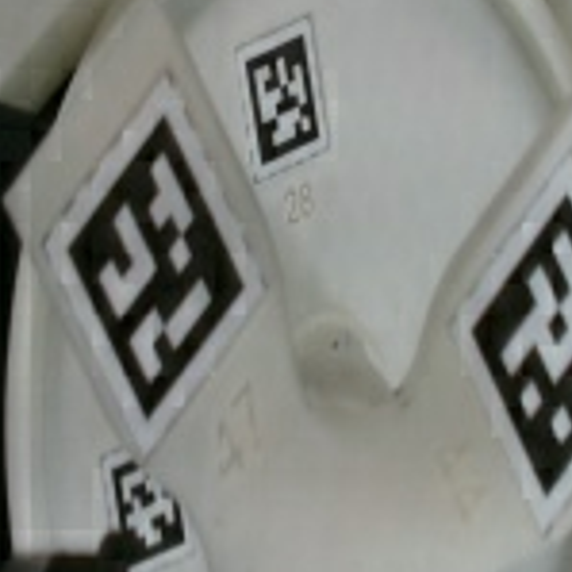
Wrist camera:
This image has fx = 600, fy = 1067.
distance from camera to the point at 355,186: 202 millimeters
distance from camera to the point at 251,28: 200 millimeters
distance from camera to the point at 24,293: 194 millimeters
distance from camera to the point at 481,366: 96 millimeters
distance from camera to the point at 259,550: 99 millimeters
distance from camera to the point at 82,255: 99 millimeters
